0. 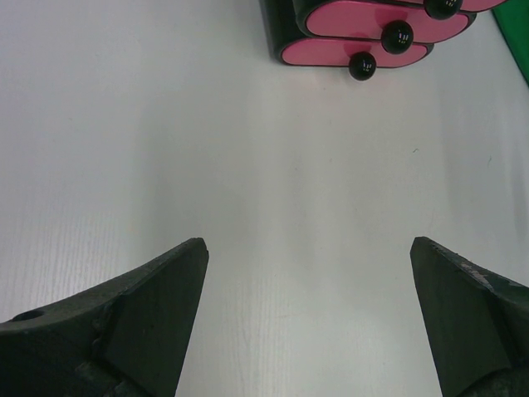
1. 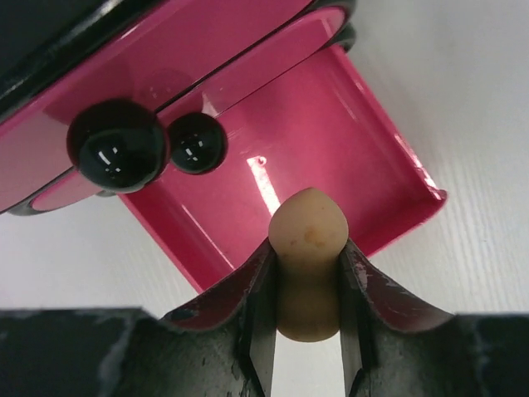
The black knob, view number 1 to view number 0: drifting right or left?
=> right
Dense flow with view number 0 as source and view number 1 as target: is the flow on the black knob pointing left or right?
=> left
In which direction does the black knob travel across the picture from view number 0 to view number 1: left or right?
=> left
